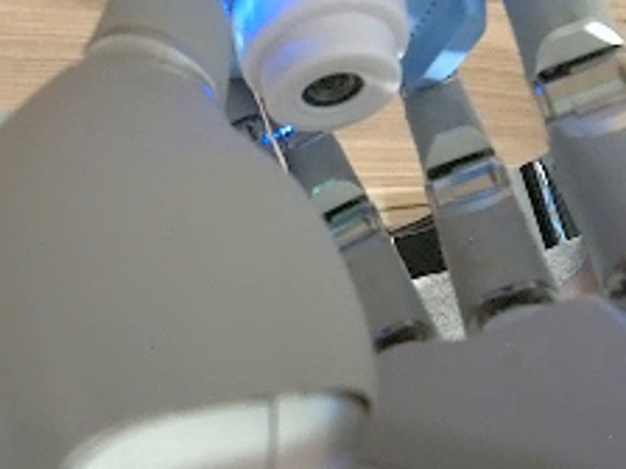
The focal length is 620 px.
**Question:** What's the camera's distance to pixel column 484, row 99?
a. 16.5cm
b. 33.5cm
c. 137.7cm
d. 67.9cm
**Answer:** b. 33.5cm

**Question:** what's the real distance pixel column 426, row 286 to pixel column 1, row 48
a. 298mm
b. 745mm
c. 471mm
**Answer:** c. 471mm

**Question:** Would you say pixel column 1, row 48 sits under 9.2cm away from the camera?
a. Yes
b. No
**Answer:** b. No

